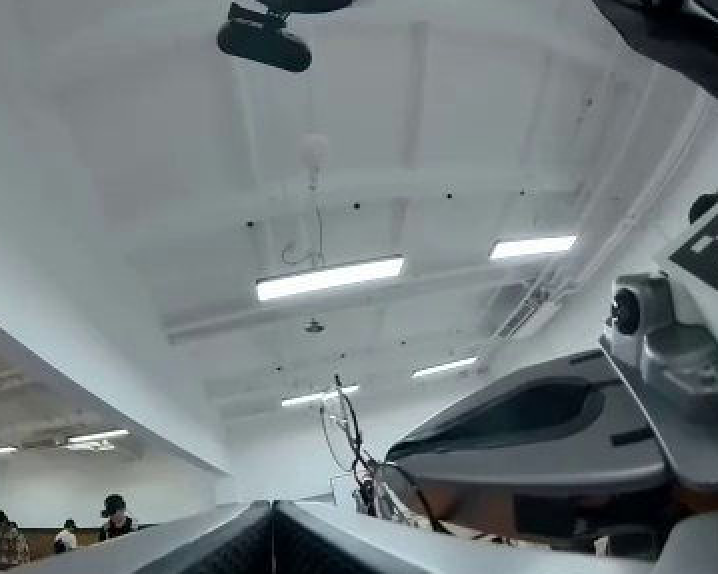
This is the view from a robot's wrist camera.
What's the depth of the point at (415, 119) in this frame?
Answer: Approximately 2.68 m.
What's the depth of the point at (423, 165) in this frame?
Answer: Approximately 3.04 m.
What's the depth of the point at (255, 103) in this frame?
Answer: Approximately 2.07 m.
What's the depth of the point at (445, 139) in this frame?
Answer: Approximately 2.93 m.
What's the depth of the point at (389, 217) in this frame?
Answer: Approximately 3.30 m.
What's the depth of the point at (471, 271) in this frame?
Answer: Approximately 4.18 m.
What depth would a depth sensor at the camera report for the point at (65, 331)?
Answer: Roughly 1.19 m from the viewpoint.
Could you tell me how far apart the point at (423, 165) and the point at (255, 103) really are?
Answer: Best guess: 1.65 m.
